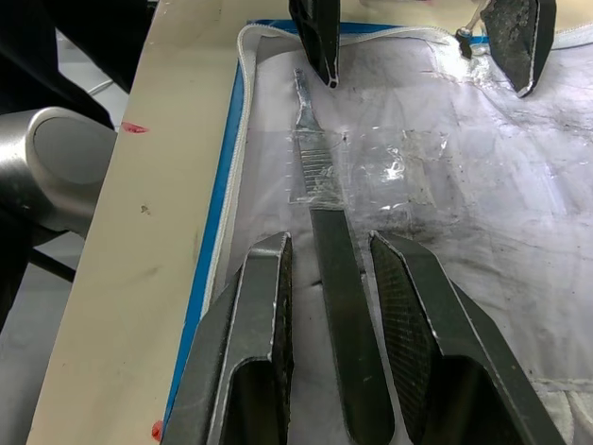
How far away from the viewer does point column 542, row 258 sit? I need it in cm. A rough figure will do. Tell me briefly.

The range from the camera to point column 542, row 258 is 10 cm.

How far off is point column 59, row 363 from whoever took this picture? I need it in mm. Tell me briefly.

The distance between the lens and point column 59, row 363 is 94 mm.

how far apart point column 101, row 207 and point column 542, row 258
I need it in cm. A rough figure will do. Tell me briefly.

The Euclidean distance from point column 101, row 207 to point column 542, row 258 measures 13 cm.

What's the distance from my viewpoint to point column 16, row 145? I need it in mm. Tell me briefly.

The range from the camera to point column 16, row 145 is 231 mm.

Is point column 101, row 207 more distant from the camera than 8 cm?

Yes

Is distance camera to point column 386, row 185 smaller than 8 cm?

No

